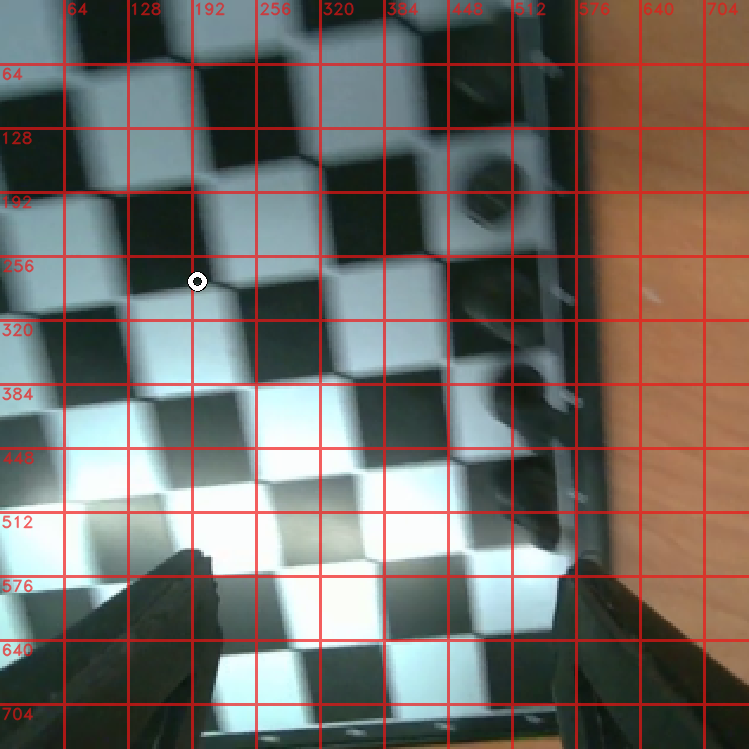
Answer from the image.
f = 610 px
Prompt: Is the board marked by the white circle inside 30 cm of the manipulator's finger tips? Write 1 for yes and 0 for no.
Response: 1

